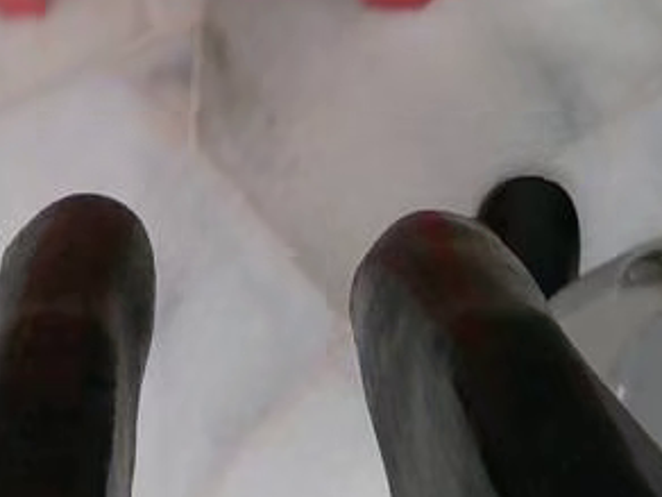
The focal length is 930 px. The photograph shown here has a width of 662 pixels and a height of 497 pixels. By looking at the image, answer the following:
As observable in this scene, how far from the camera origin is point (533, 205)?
25.14 inches

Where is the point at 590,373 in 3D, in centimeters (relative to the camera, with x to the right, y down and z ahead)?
(2.0, 1.0, 7.6)

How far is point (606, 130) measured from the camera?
65.3 cm

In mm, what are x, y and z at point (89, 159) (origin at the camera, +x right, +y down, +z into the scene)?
(-178, -65, 654)

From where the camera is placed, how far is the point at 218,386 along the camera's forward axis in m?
0.65

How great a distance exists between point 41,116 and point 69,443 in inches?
24.96

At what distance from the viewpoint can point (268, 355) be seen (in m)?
0.65

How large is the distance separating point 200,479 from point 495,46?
368 millimetres

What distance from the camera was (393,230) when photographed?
0.11 meters

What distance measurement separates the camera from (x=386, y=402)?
0.330 ft

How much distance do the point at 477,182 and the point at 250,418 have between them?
8.99 inches

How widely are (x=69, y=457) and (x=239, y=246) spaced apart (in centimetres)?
59.5

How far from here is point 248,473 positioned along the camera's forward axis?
65.4 cm

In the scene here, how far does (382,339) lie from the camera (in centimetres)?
9.9

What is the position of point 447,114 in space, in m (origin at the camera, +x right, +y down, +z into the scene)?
(0.078, -0.093, 0.652)

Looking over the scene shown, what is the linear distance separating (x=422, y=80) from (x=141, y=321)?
0.57 meters

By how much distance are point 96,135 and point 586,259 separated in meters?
0.35

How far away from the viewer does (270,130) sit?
65.3 cm
